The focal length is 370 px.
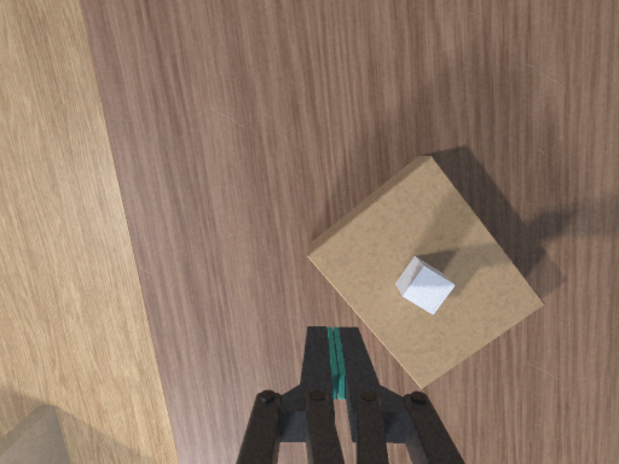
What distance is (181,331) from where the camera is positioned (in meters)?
0.285

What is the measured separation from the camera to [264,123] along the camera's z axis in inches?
9.91

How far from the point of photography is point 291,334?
0.927 ft

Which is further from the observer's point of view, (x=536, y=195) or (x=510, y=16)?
(x=536, y=195)

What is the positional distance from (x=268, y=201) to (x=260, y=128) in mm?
50

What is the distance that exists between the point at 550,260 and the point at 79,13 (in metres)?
1.163

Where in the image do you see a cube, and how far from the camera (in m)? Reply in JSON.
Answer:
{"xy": [424, 285], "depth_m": 0.215}

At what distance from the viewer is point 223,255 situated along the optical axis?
0.271 meters

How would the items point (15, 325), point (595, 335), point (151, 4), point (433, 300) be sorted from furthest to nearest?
point (15, 325)
point (595, 335)
point (151, 4)
point (433, 300)

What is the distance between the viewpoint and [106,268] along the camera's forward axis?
1076mm

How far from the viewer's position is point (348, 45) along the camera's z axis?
0.240 metres

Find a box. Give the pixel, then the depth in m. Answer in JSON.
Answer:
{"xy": [440, 242], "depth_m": 0.232}

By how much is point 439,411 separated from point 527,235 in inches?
5.96

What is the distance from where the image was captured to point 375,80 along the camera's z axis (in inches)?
9.60

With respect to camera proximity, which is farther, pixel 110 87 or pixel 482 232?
pixel 110 87

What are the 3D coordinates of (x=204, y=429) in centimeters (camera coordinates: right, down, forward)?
(-8.5, 16.1, 30.2)

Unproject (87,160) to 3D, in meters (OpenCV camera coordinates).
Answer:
(-0.606, -0.197, 1.014)

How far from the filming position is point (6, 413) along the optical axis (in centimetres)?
118.7

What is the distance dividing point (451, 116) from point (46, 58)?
3.679ft
